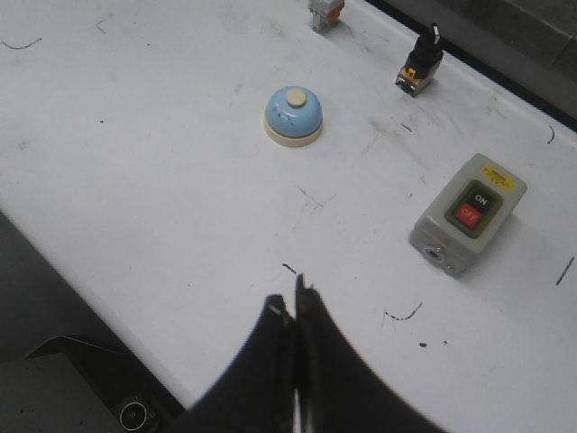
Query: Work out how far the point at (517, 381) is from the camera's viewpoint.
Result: 36.7 cm.
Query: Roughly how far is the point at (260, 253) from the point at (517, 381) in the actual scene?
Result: 23.8 cm.
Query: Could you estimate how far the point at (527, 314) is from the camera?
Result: 39.5 cm.
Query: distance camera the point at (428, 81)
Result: 50.5 cm.
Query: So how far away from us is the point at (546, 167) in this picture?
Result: 47.4 cm.
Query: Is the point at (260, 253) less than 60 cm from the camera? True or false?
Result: True.
